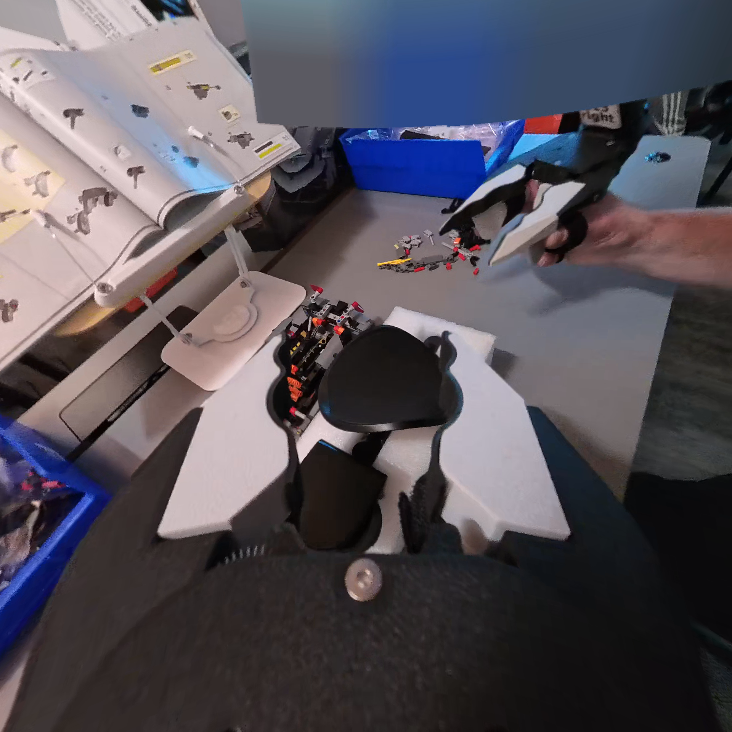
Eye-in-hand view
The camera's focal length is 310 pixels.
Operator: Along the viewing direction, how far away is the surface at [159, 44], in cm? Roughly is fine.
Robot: 38 centimetres
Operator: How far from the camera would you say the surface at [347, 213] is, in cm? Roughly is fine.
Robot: 64 centimetres
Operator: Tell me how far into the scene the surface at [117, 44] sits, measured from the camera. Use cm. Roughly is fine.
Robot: 36 centimetres
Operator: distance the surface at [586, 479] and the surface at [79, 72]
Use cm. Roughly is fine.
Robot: 55 centimetres
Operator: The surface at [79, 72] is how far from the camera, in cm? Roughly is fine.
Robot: 32 centimetres
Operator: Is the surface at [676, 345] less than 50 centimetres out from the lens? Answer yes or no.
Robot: no
